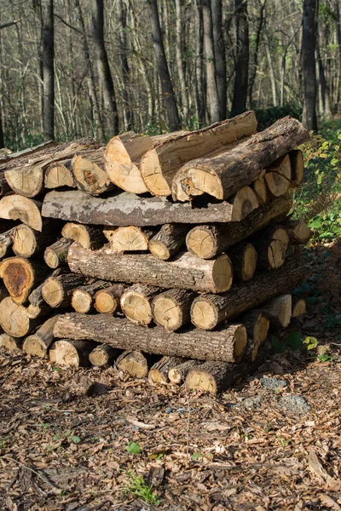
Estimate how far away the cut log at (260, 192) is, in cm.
523.4
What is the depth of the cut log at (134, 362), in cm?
548.4
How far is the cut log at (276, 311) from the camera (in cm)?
580.1
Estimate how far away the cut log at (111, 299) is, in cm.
556.2
